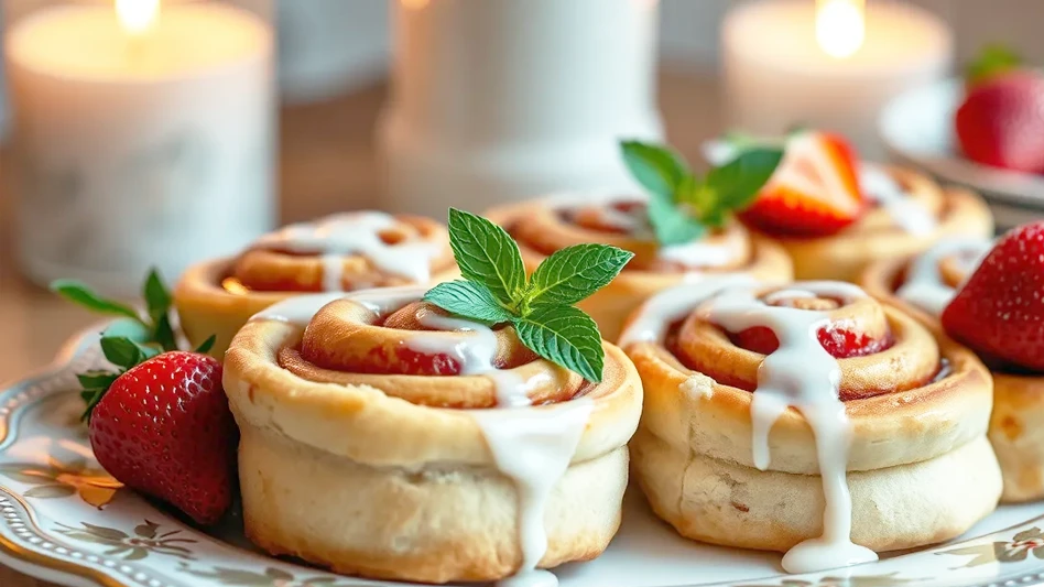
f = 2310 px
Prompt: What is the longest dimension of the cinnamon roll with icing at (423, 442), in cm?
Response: 7.4cm

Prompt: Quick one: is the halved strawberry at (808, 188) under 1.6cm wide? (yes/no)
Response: no

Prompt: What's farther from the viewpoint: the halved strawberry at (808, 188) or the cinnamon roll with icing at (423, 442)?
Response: the halved strawberry

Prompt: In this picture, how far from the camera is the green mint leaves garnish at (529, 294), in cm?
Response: 44.0cm

